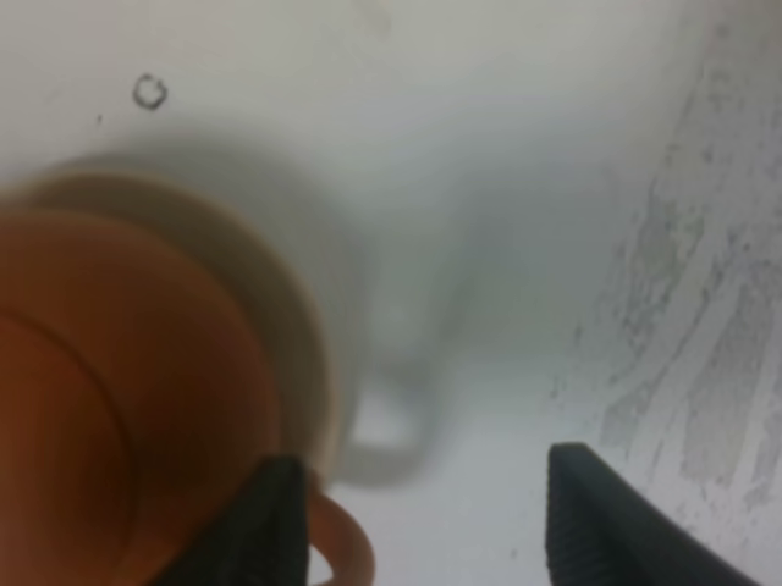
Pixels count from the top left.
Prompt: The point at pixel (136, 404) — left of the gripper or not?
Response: yes

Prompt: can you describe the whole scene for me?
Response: a glossy orange-brown rounded object fills much of the left side, with a cream-coloured curved edge around it. it's on a whitish surface that has a small dark ring mark near the top left and worn grey patches on the right. two dark gripper fingers poke in from the bottom, and the image is fairly blurry.

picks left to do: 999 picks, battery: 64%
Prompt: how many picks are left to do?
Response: 999 picks

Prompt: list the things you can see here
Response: a rounded orange-brown object, a pale curved rim, a scuffed white surface and two dark gripper fingers.

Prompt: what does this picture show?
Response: a blurry close-up of a rounded orange-brown object with a pale rim beside it, on a worn white surface with dark gripper fingers at the bottom.

